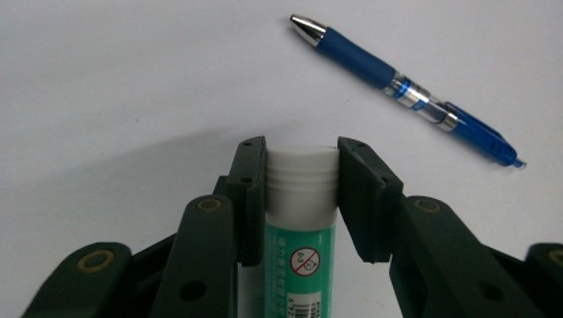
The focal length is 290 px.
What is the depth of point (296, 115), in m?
0.131
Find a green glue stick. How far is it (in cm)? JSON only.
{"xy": [302, 167], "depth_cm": 9.2}
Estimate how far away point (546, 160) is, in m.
0.176
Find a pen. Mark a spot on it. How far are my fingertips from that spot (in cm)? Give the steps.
Where the fingertips would meet: at (306, 164), depth ≈ 11.2 cm
Pen: at (333, 45), depth ≈ 12.7 cm
Ahead = object depth - fingertip depth = 12.7 - 11.2 = 1.5 cm
Right of the fingertips ≈ 1.3 cm
Down from the fingertips ≈ -5.2 cm
Total distance = √(ahead² + right² + down²) = √(1.5² + 1.3² + (-5.2)²) = 5.6 cm
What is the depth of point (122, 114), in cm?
11.1
